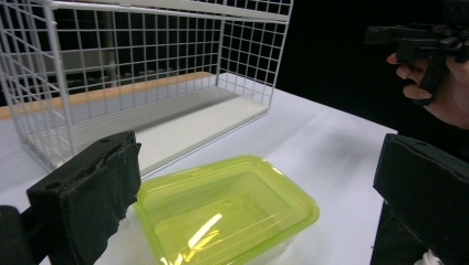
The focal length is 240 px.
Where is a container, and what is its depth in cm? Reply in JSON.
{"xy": [221, 210], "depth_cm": 26.5}
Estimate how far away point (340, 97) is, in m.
0.800
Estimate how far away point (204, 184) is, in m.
0.296
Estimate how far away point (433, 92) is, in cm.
33.1
